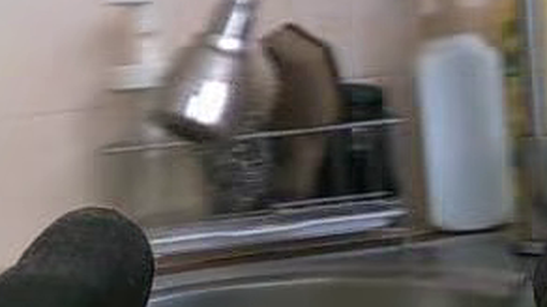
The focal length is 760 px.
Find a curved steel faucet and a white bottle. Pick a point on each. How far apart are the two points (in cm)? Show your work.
Curved steel faucet: at (214, 90), depth ≈ 32.0 cm
White bottle: at (461, 68), depth ≈ 51.8 cm
Gap in the image plane ≈ 15.1 cm
Depth gap = 51.8 - 32.0 = 19.8 cm
Distance = √(gap in the image plane² + depth gap²) = √(15.1² + 19.8²) = 24.9 cm
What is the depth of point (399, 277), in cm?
47.2
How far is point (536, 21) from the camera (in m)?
0.46
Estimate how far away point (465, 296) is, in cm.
44.2
